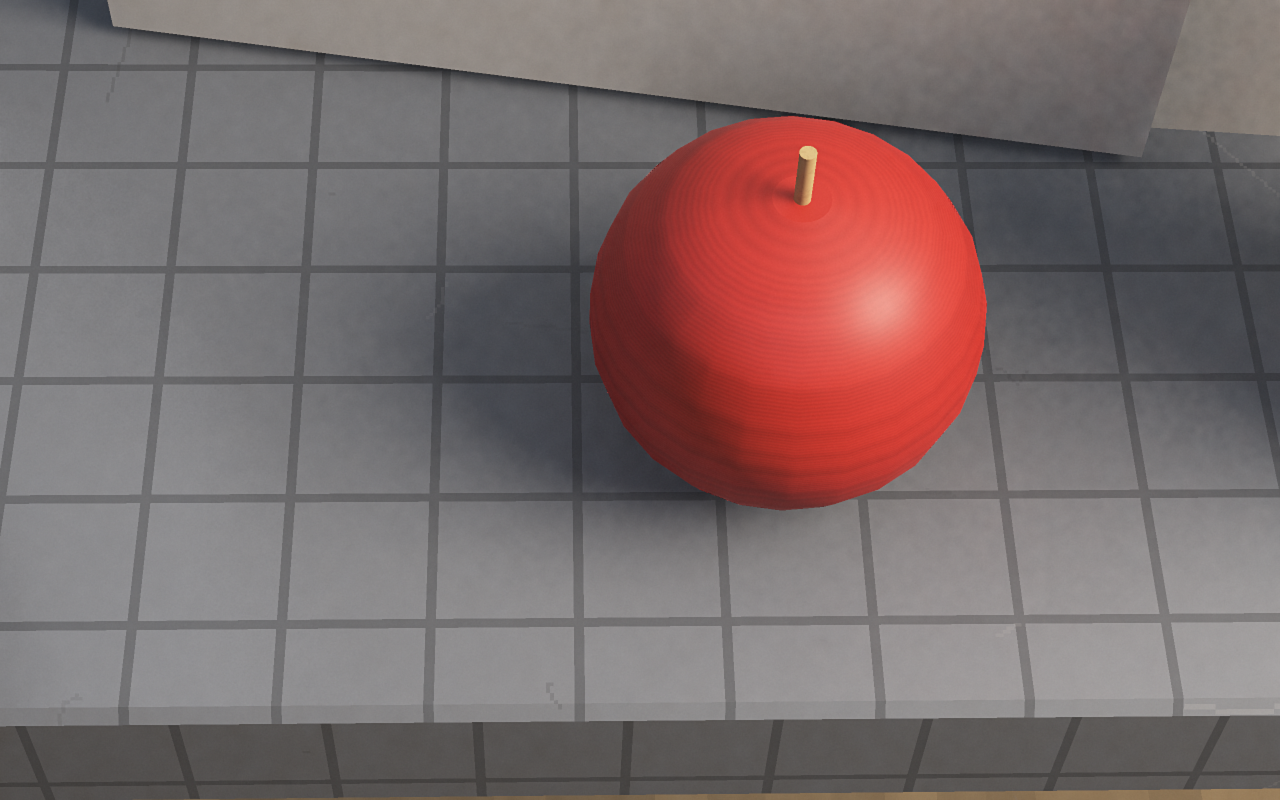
depth reading for pixel x=566, y=595 (cm): 36.8
viewer distance to pixel x=1222, y=44 (cm): 40.6
pixel x=291, y=156 observed depth (cm): 41.5
pixel x=1077, y=88 ↔ pixel x=584, y=314 distance (cm): 9.2
pixel x=443, y=0 depth estimate (cm): 40.9
